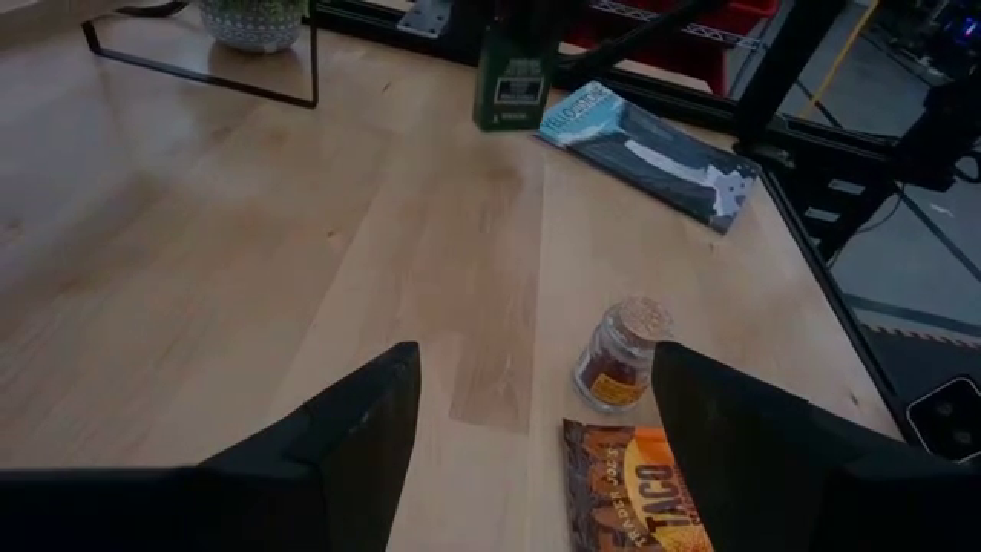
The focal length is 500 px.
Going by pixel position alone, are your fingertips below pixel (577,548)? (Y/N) N
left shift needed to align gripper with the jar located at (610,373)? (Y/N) N
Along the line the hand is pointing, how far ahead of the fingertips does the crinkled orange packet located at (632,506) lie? 8.9 cm
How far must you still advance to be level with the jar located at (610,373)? 13.0 cm
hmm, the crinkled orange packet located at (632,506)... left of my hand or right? right
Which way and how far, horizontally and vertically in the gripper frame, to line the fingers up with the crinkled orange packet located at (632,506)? right by 5.5 cm, down by 12.7 cm
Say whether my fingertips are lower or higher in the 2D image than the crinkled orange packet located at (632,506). higher
